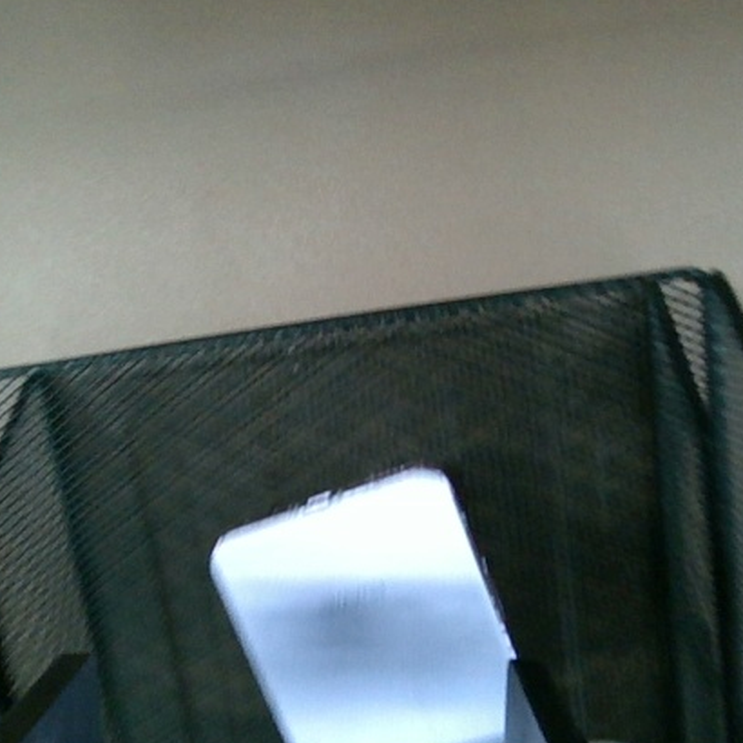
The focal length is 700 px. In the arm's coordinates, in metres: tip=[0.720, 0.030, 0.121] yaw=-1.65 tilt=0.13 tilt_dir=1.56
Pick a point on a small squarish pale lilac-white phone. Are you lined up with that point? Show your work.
Small squarish pale lilac-white phone: at (359, 638)
Spot straight below the gripper: (340, 591)
Gap right in the picture ≈ 0.005 m
Gap up in the picture ≈ -0.016 m
Picture right, in the arm's axes = (cos(yaw), sin(yaw)) = (cos(-1.65), sin(-1.65)) = (-0.079, -0.997)
Picture up, in the arm's axes = (-sin(yaw), cos(yaw)) = (0.997, -0.079)
Move = gap right × picture right + gap up × picture up = 0.005 × (-0.079, -0.997) + (-0.016) × (0.997, -0.079) = (-0.016, -0.004) m
Goal = tip + move = (0.720, 0.030) + (-0.016, -0.004) = (0.704, 0.026) m
Distance to move = √((-0.016)² + (-0.004)²) = 0.016 m
Lined up (within 0.02 m)? 0.016 < 0.02, so yes
